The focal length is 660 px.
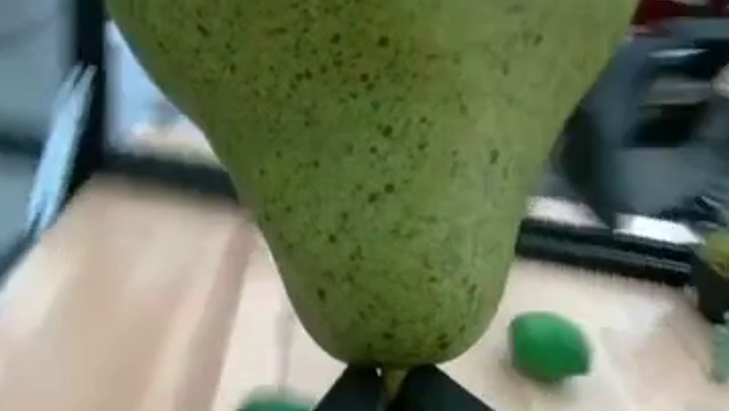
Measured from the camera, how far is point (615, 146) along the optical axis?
0.24 meters

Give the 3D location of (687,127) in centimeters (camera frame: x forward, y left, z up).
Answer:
(30.2, -14.0, 3.3)

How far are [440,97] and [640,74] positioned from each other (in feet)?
0.68

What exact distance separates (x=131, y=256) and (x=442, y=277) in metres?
0.51

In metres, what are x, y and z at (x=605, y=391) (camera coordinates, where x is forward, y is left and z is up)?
(0.532, -0.194, -0.151)

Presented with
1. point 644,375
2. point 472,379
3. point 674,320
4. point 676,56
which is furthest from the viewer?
point 674,320

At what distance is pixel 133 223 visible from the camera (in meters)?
0.61

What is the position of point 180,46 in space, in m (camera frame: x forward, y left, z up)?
(0.084, 0.023, 0.020)

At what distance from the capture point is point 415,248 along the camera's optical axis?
0.09 meters

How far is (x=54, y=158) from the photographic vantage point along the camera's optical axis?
590 millimetres

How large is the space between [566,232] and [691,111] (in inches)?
18.55

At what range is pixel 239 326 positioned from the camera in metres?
0.50

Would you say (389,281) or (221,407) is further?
(221,407)

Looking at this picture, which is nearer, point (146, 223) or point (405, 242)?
point (405, 242)

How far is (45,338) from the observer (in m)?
0.44

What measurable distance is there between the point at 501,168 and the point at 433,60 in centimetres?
1.8

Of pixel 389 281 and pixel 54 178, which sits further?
pixel 54 178

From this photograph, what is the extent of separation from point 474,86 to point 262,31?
0.085ft

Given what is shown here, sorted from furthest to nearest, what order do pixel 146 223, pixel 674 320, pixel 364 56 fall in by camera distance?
1. pixel 674 320
2. pixel 146 223
3. pixel 364 56

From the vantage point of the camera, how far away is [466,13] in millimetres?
77

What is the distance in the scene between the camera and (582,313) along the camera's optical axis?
640 mm

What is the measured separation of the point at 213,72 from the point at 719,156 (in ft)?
12.05

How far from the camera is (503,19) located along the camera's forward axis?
79mm
